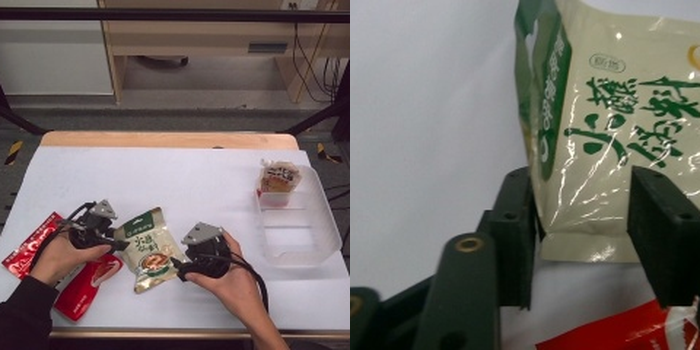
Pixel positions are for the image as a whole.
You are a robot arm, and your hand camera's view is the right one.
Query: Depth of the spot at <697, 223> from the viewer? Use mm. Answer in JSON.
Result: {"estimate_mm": 68}
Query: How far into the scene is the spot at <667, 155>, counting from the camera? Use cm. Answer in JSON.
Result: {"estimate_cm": 12.3}
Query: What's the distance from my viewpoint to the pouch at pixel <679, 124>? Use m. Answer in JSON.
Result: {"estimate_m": 0.128}
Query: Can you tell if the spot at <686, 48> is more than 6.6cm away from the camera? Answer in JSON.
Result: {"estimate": true}
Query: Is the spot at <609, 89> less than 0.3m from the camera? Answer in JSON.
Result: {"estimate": true}
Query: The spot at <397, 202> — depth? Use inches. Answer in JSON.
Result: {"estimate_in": 5.2}
